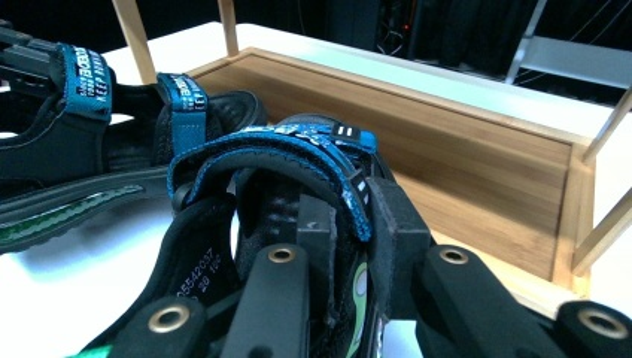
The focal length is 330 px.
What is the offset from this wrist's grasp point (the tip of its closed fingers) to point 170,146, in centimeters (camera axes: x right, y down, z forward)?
(-9.5, -2.6, 8.1)

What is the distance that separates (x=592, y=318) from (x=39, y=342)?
0.803ft

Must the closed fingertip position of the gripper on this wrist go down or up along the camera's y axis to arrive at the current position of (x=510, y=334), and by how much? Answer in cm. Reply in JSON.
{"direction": "down", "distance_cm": 1.6}

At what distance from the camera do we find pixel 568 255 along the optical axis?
0.692 ft

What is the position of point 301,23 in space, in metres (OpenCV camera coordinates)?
(-0.067, -0.761, 1.579)

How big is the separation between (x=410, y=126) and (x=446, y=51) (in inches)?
79.67

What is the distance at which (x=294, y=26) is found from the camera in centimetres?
160.3

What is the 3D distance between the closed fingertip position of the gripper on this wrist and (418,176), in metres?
0.182

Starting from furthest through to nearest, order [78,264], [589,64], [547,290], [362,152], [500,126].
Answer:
1. [589,64]
2. [500,126]
3. [78,264]
4. [547,290]
5. [362,152]

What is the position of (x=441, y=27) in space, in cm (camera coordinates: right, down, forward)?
(76.0, -91.0, 193.9)

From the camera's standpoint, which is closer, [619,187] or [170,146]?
[170,146]

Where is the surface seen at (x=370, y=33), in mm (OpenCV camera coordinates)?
(262, -696, 1547)

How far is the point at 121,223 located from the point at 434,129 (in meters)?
0.297

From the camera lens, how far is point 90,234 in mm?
236

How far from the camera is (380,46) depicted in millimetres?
1861

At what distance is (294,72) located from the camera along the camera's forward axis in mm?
443

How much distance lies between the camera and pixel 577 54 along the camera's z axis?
4.820 ft

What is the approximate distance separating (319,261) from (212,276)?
40 mm

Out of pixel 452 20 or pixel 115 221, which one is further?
pixel 452 20

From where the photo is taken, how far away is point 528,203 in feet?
0.827

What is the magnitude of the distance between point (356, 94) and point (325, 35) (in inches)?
55.45

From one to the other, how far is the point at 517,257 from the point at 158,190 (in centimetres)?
23.7

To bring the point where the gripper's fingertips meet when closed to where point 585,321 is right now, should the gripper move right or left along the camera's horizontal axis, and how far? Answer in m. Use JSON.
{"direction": "right", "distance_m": 0.035}

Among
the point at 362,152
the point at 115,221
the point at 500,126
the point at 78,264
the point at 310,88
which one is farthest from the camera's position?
the point at 310,88

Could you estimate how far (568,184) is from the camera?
0.872 ft

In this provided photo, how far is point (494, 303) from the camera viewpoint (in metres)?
0.054
